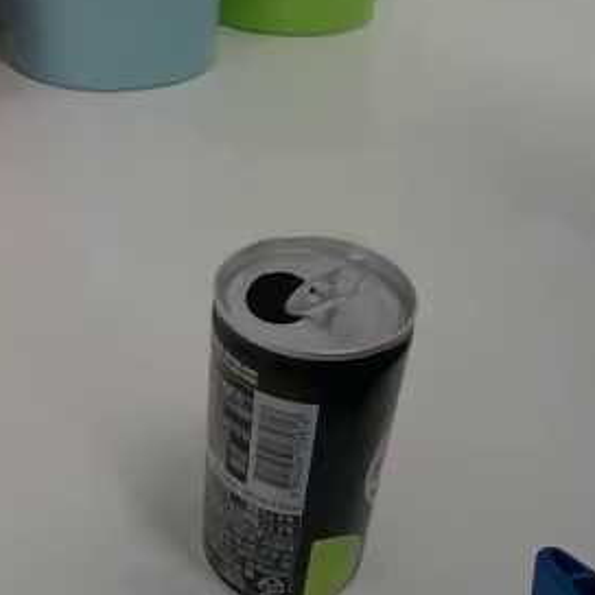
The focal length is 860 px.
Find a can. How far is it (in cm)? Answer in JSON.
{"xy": [309, 366], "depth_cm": 20.5}
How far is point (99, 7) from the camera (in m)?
0.527
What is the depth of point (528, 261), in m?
0.419
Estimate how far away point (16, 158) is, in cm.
49.1
